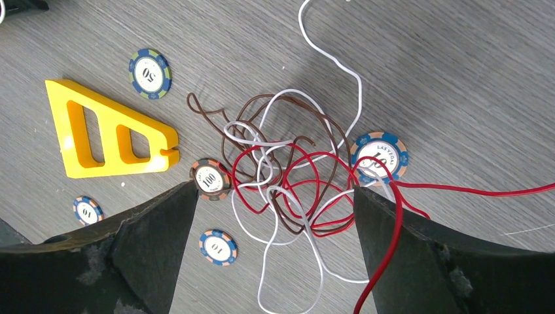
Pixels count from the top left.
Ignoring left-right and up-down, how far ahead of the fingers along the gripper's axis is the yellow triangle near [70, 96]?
4.5in.
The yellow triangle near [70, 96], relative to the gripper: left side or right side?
Left.
